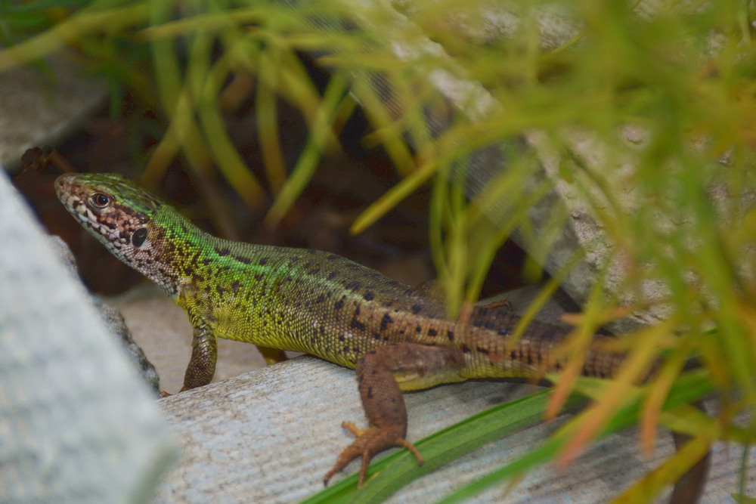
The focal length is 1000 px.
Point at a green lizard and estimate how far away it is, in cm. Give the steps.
Pixel: (314, 309)
Opposite edges: (55, 187), (613, 372)
Span in pixels = sqrt((613 - 55)**2 + (372 - 187)**2) = 588 px
Physical span ~ 11.8 cm
Depth = focal length * physical span / span in pixels = 1000 * 11.8 / 588 = 20.1 cm
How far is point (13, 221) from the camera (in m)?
0.13
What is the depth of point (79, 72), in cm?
22.7
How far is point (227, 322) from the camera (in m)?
0.21
